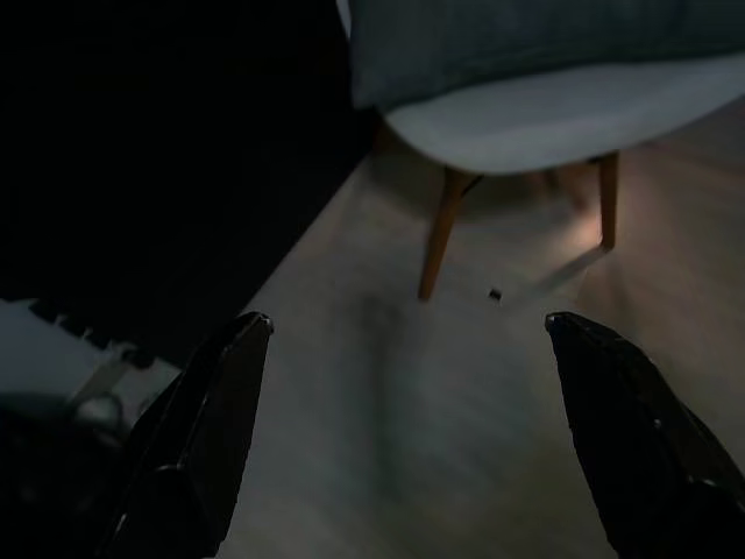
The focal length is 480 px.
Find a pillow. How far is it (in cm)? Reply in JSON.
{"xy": [417, 49], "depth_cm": 43.6}
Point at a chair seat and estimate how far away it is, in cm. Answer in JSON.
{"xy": [552, 119], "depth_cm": 47.4}
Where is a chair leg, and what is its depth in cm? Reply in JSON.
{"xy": [459, 181], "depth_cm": 67.9}
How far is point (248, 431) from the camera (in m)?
0.098
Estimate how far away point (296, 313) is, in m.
0.885
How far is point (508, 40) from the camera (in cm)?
43.8
